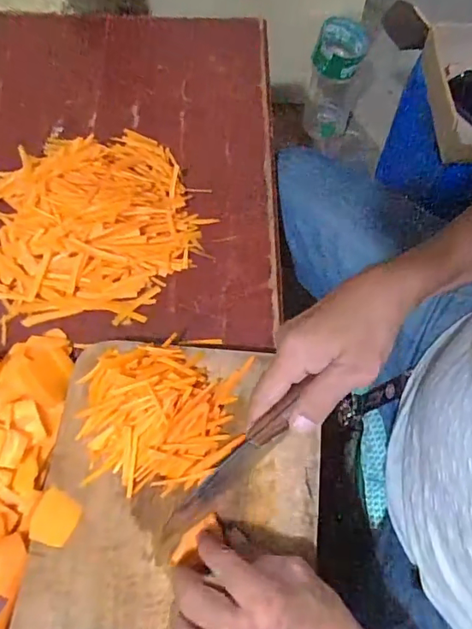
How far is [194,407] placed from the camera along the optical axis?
0.434 meters

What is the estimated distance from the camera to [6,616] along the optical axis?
0.413m

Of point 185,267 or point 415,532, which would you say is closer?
point 415,532

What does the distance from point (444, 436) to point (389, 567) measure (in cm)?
19.3

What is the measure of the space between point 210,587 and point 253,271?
0.301 metres

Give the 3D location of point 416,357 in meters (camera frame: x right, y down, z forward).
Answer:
(0.182, 0.042, 0.473)

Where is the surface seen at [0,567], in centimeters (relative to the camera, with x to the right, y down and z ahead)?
(-18.9, 20.5, 42.6)

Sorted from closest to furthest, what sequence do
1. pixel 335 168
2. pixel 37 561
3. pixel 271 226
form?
1. pixel 37 561
2. pixel 271 226
3. pixel 335 168

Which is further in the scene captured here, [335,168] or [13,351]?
[335,168]

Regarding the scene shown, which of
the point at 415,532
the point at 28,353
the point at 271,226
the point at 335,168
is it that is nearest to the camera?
the point at 415,532

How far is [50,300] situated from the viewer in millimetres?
522

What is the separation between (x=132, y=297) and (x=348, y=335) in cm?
26.9

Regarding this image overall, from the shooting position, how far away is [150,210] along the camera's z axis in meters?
0.531

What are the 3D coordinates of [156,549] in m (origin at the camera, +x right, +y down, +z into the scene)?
(-0.064, 0.193, 0.418)

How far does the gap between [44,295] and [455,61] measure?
0.712 metres

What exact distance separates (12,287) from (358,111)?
3.096 ft

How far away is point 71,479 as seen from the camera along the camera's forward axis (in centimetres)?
44.0

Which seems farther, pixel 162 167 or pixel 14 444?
pixel 162 167

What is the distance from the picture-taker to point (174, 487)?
1.405 ft

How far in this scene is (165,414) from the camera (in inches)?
16.62

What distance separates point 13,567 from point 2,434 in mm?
107

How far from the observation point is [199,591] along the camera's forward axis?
0.363 metres

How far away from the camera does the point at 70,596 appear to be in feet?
1.346
